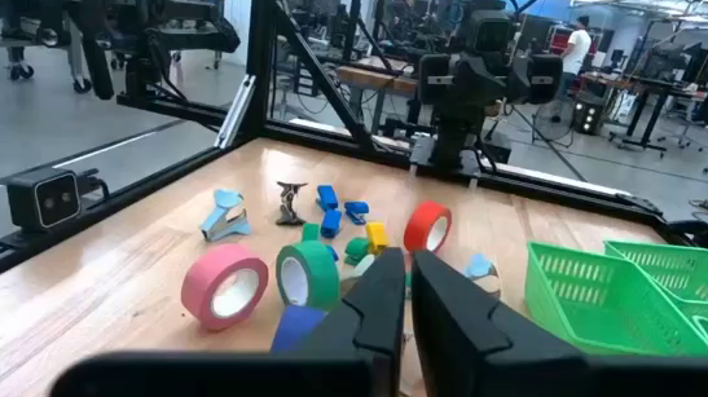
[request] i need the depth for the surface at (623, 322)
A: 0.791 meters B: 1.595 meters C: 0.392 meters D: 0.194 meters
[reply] C
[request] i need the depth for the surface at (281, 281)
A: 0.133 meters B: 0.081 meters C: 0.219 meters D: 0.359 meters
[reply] D
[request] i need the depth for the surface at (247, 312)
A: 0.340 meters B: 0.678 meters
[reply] A
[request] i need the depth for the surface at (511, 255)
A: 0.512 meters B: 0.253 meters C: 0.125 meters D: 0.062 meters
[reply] A
